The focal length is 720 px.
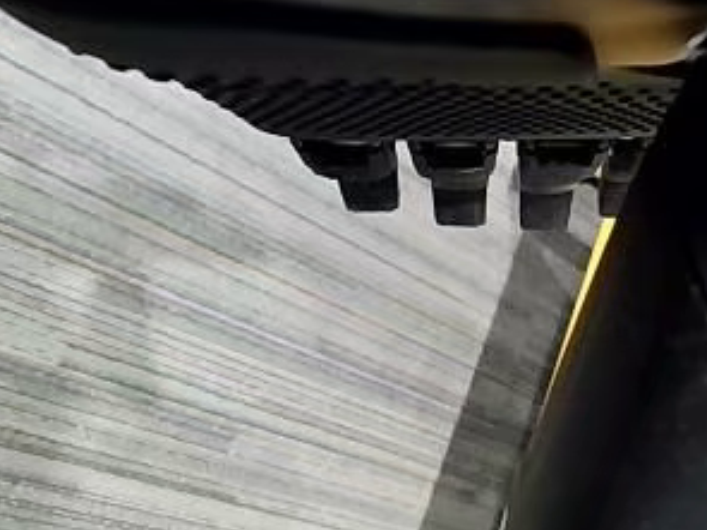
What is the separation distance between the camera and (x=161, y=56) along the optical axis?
0.07 m

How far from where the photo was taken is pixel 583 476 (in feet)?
0.23

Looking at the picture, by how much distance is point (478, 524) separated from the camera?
2.530ft

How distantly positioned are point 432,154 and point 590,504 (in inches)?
4.22

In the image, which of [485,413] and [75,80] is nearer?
[75,80]

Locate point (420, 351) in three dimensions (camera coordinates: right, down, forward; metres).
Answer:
(0.068, 0.089, 0.735)

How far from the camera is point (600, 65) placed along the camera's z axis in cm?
6.2

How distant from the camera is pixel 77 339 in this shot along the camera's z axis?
59.9 centimetres

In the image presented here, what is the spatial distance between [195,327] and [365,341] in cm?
15.7

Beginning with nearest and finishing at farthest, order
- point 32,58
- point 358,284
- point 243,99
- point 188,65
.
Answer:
1. point 188,65
2. point 243,99
3. point 32,58
4. point 358,284

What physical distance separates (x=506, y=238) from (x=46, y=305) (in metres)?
0.44

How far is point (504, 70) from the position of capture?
66 mm

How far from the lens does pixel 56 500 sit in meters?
0.59

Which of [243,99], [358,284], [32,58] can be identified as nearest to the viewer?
[243,99]

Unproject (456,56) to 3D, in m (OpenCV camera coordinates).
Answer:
(0.009, -0.018, 0.064)

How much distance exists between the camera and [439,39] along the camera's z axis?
0.200 feet

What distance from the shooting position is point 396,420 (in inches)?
28.47

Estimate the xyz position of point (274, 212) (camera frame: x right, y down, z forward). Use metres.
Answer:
(-0.066, -0.045, 0.666)

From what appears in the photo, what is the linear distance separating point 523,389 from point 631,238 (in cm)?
76.6

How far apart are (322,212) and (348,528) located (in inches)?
11.77

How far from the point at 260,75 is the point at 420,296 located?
2.199 ft

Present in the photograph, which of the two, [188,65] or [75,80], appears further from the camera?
[75,80]
